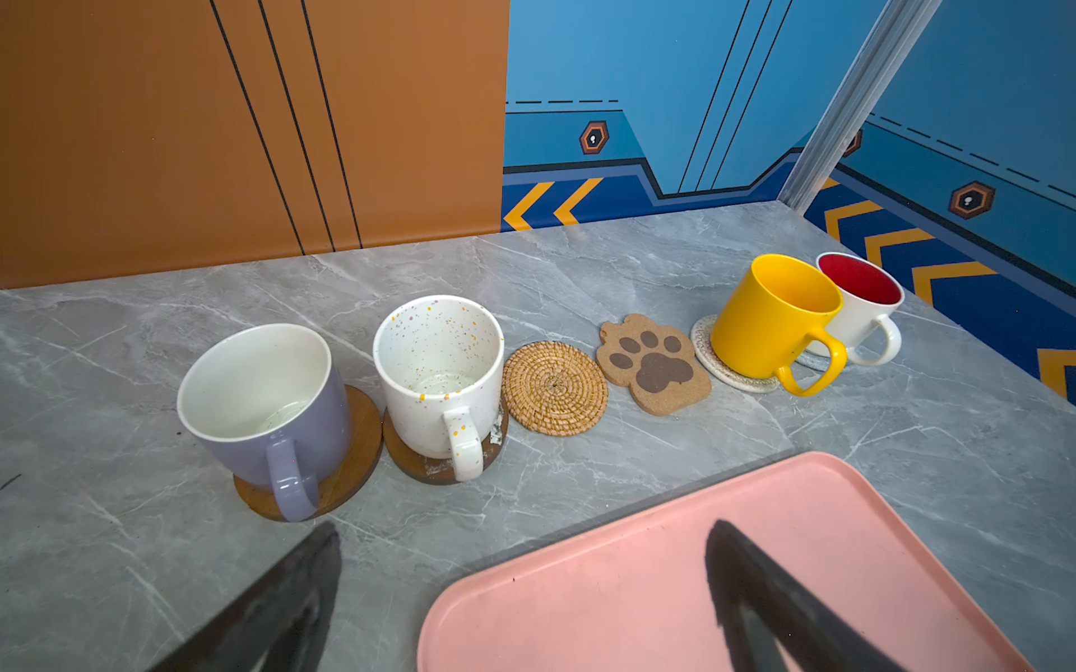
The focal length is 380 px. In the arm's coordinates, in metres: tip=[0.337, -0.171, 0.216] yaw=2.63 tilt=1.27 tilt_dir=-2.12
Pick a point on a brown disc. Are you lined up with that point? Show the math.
Brown disc: at (555, 381)
Where the gripper would land if lowered vertically: (485, 667)
Offset right in the picture ≈ 0.057 m
Offset up in the picture ≈ 0.205 m
Picture right, in the arm's axes = (cos(yaw), sin(yaw)) = (cos(2.63), sin(2.63)) = (-0.872, 0.490)
Picture up, in the arm's axes = (-sin(yaw), cos(yaw)) = (-0.490, -0.872)
Move = offset right * picture right + offset up * picture up = 0.057 * (-0.872, 0.490) + 0.205 * (-0.490, -0.872) = (-0.150, -0.151) m
Target = tip + move = (0.337, -0.171) + (-0.150, -0.151) = (0.187, -0.322) m
Distance to move = sqrt((-0.150)^2 + (-0.151)^2) = 0.213 m
Lined up (within 0.02 m)? 0.213 >= 0.02, so no
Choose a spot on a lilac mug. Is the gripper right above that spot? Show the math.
Lilac mug: at (263, 397)
Where the gripper would land if lowered vertically: (485, 667)
Offset right in the picture ≈ -0.183 m
Offset up in the picture ≈ 0.147 m
Picture right, in the arm's axes = (cos(yaw), sin(yaw)) = (cos(2.63), sin(2.63)) = (-0.872, 0.490)
Picture up, in the arm's axes = (-sin(yaw), cos(yaw)) = (-0.490, -0.872)
Move = offset right * picture right + offset up * picture up = -0.183 * (-0.872, 0.490) + 0.147 * (-0.490, -0.872) = (0.088, -0.218) m
Target = tip + move = (0.337, -0.171) + (0.088, -0.218) = (0.425, -0.389) m
Distance to move = sqrt(0.088^2 + (-0.218)^2) = 0.235 m
Lined up (within 0.02 m)? 0.235 >= 0.02, so no
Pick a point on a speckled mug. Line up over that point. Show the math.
Speckled mug: at (439, 341)
Where the gripper would land if lowered vertically: (485, 667)
Offset right in the picture ≈ -0.054 m
Offset up in the picture ≈ 0.194 m
Picture right, in the arm's axes = (cos(yaw), sin(yaw)) = (cos(2.63), sin(2.63)) = (-0.872, 0.490)
Picture up, in the arm's axes = (-sin(yaw), cos(yaw)) = (-0.490, -0.872)
Move = offset right * picture right + offset up * picture up = -0.054 * (-0.872, 0.490) + 0.194 * (-0.490, -0.872) = (-0.048, -0.196) m
Target = tip + move = (0.337, -0.171) + (-0.048, -0.196) = (0.289, -0.367) m
Distance to move = sqrt((-0.048)^2 + (-0.196)^2) = 0.202 m
Lined up already (within 0.02 m)? 0.202 >= 0.02, so no
